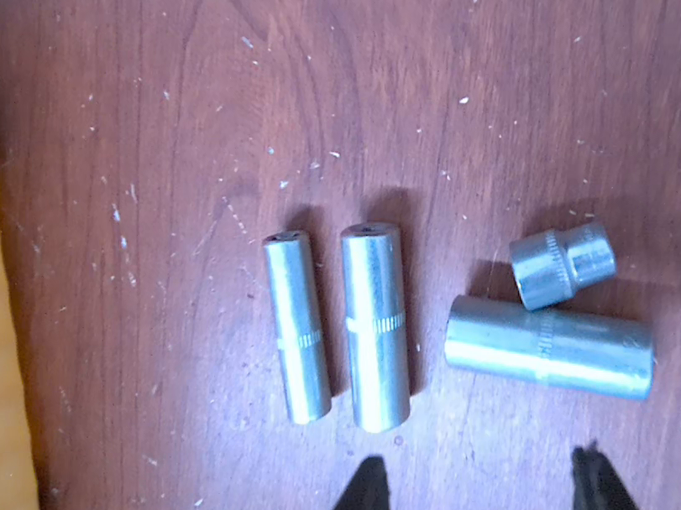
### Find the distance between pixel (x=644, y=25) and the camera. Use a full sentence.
Seen from the camera, pixel (x=644, y=25) lies at a depth of 0.110 metres.

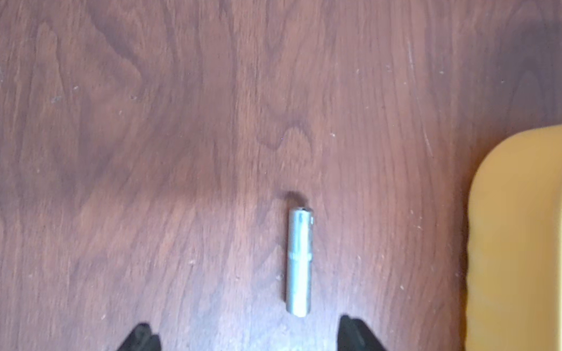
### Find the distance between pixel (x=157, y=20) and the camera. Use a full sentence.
Seen from the camera, pixel (x=157, y=20) lies at a depth of 0.163 metres.

